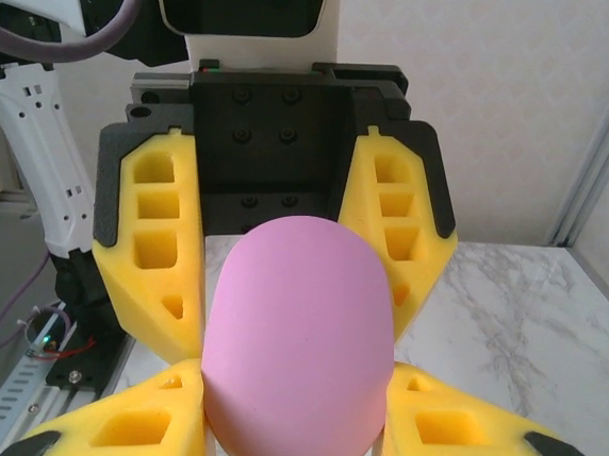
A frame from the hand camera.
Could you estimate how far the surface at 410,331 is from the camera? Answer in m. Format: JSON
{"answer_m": 0.591}

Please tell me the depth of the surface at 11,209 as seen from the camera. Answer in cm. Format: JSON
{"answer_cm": 77.6}

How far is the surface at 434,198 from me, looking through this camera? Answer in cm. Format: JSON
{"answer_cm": 12.3}

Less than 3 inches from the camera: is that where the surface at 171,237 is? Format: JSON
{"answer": false}

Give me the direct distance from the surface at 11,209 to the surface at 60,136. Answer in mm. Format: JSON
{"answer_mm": 476}

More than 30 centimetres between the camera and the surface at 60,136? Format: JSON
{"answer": true}

